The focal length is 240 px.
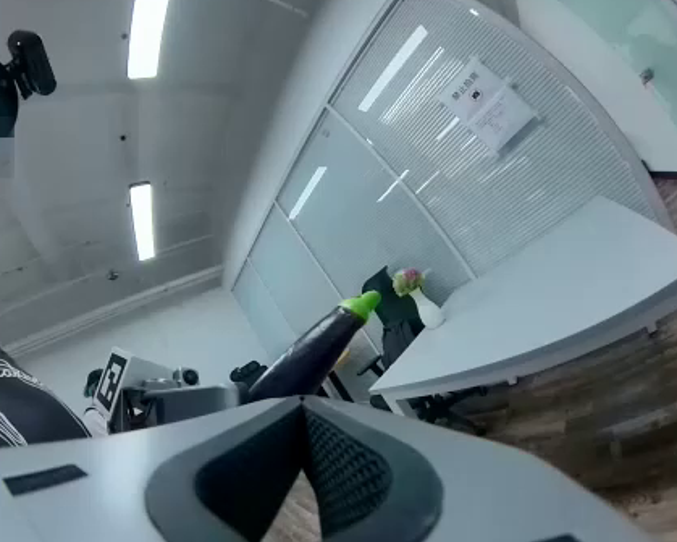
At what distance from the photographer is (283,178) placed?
7.658 ft

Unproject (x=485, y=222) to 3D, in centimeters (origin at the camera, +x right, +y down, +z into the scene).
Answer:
(89.3, -29.6, 138.2)

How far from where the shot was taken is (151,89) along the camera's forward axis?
172.0 cm

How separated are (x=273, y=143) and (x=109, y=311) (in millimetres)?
3455

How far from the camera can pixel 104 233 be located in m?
2.51

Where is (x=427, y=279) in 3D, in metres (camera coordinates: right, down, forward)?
(0.649, 0.056, 1.753)

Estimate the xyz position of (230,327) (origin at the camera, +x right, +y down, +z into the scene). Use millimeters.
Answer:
(-1840, 967, 3847)

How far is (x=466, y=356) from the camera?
0.69m

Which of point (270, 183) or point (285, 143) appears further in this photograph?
point (270, 183)

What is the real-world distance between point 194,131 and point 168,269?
2604 mm

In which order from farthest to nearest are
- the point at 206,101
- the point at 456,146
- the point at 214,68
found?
the point at 206,101
the point at 214,68
the point at 456,146

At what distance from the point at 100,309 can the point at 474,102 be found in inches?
192.19

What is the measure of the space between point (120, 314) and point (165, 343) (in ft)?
3.05

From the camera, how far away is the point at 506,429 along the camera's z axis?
1218mm

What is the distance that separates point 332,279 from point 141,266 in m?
3.43

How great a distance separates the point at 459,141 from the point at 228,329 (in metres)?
4.01

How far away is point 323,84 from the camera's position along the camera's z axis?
1.70 meters

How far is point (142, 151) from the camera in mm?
2161

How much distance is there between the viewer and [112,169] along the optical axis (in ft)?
6.67

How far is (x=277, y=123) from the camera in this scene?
213.5 centimetres

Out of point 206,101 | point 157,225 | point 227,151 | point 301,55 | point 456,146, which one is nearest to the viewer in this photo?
point 456,146

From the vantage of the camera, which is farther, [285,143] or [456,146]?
[285,143]
